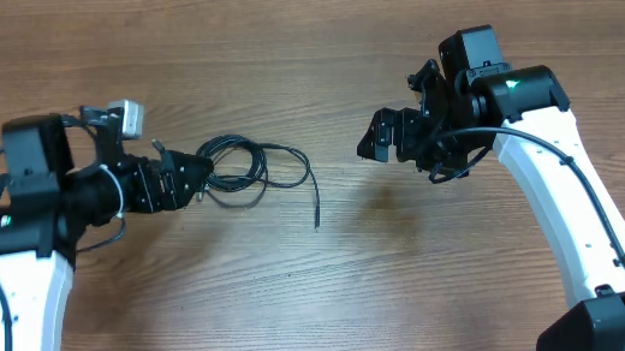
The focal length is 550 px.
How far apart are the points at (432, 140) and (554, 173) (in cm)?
19.9
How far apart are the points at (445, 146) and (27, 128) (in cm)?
45.5
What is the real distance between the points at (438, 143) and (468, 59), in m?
0.108
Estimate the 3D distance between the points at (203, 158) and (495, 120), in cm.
33.0
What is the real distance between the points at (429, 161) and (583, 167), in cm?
22.2
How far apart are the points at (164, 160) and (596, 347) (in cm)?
44.6
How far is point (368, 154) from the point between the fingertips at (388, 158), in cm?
6.8
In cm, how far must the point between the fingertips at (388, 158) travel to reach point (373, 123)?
9.1
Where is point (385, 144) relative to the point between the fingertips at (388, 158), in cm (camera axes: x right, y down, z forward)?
-2.3, -1.3, -9.5
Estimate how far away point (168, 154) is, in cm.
60.7
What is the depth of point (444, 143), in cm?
64.9
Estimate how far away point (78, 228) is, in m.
0.532
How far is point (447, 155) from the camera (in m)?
0.666
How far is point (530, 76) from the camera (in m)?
0.531
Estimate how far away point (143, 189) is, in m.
0.611
